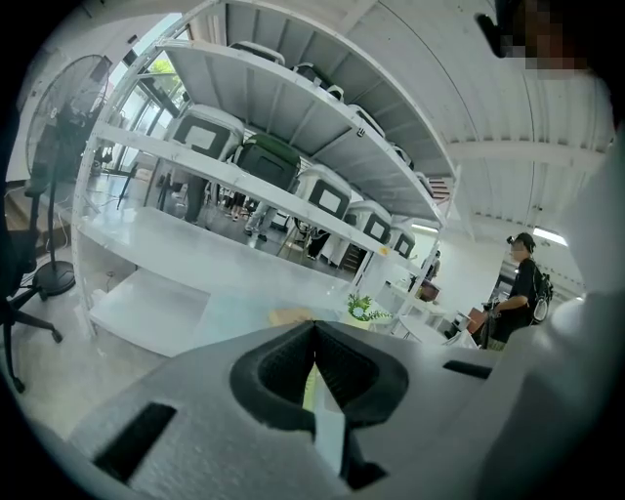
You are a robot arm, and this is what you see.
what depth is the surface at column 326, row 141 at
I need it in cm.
72.8 centimetres
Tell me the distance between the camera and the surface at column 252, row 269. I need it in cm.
73.4 centimetres
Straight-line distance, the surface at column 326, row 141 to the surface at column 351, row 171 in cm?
31.4 centimetres
